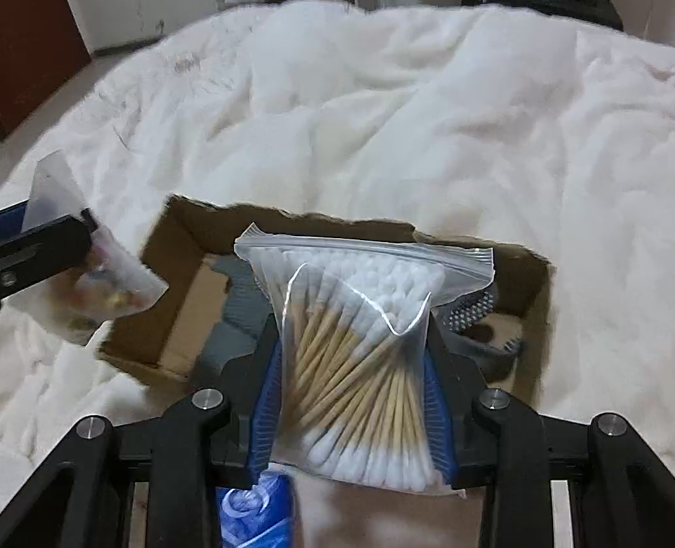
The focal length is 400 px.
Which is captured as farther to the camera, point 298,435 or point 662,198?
point 662,198

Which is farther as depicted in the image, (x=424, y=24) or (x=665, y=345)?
(x=424, y=24)

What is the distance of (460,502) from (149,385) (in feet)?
0.702

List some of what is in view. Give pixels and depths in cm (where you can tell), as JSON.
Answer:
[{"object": "open cardboard box", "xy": [186, 261], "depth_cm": 28.9}, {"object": "white quilt", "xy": [485, 131]}, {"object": "blue packet", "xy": [258, 515], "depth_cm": 19.9}]

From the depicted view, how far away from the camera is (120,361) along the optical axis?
22.8cm

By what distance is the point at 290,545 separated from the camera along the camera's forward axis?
19.4 centimetres

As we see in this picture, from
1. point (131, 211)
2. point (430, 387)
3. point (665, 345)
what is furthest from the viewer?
point (131, 211)

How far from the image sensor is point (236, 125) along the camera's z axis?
415mm

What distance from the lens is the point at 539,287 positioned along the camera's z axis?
0.199m

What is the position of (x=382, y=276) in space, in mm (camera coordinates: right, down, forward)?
(13, 1, 114)

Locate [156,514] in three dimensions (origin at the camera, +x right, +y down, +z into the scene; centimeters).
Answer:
(-3.0, 4.1, 5.2)

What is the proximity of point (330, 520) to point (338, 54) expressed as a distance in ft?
1.534

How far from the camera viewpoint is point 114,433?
7.3cm

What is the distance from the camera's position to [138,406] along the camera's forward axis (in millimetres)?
257

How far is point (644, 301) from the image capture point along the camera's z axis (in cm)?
22.9

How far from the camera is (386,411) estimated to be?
4.05 inches

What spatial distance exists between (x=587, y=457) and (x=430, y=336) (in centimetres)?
5.4
